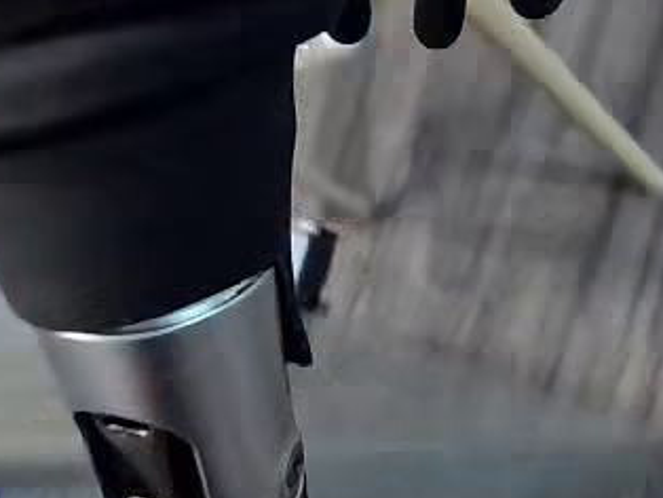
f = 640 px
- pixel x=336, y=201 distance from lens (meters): 0.872
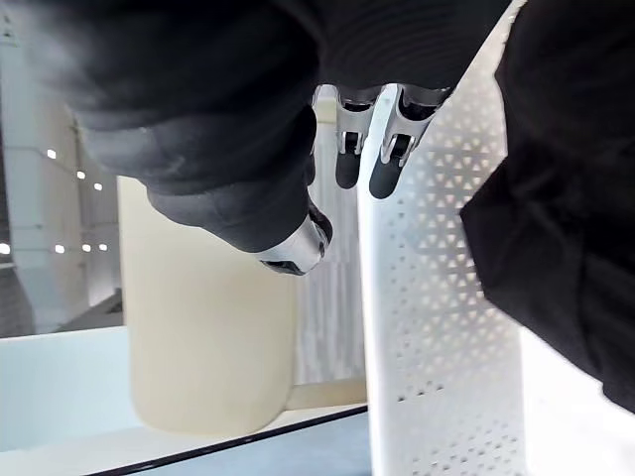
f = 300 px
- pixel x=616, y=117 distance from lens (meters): 0.108
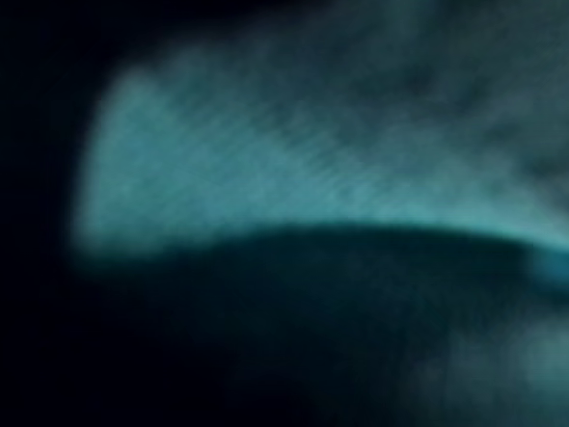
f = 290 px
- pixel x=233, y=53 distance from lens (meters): 0.079
